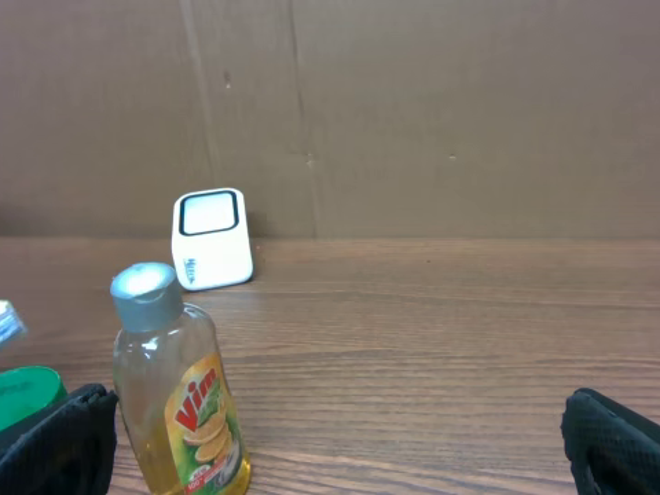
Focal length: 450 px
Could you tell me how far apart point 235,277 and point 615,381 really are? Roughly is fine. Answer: 40 centimeters
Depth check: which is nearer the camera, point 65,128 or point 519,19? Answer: Point 519,19
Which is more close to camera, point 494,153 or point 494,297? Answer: Point 494,297
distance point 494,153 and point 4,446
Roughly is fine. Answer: 57 centimeters
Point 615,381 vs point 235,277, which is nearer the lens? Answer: Point 615,381
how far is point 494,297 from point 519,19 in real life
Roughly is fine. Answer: 31 centimeters
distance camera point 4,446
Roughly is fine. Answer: 7 centimeters
